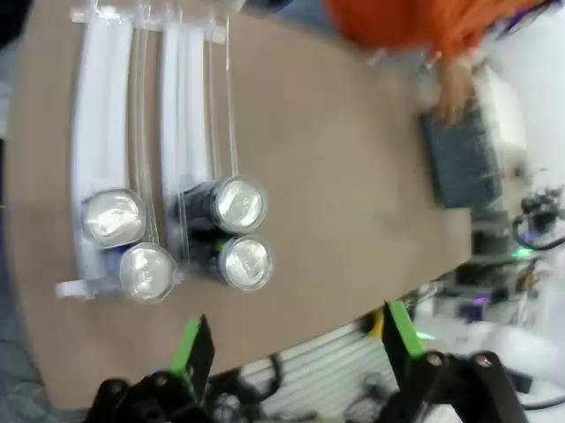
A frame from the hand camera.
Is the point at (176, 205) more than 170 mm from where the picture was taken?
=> Yep.
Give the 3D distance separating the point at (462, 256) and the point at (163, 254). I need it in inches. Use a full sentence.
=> The Euclidean distance from the point at (462, 256) to the point at (163, 254) measures 38.6 in.
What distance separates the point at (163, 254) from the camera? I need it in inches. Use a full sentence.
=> Looking through the camera, the point at (163, 254) is about 10.3 in away.
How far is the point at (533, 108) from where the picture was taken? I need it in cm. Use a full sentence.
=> Along the camera's viewing axis, the point at (533, 108) is 266.0 cm out.
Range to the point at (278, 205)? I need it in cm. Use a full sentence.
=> Seen from the camera, the point at (278, 205) lies at a depth of 51.1 cm.
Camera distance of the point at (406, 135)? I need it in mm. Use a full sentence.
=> The camera sees the point at (406, 135) at a depth of 767 mm.
